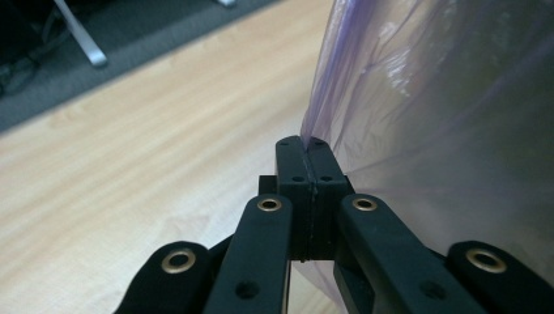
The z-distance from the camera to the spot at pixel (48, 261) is 18.0 centimeters.
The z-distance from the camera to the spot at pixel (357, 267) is 7.2 centimeters.
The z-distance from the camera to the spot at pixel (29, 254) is 18.3 centimeters.
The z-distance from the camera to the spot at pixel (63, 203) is 20.3 centimeters.
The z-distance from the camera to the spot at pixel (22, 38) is 121.0 centimeters.
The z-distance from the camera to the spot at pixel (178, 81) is 27.6 centimeters.
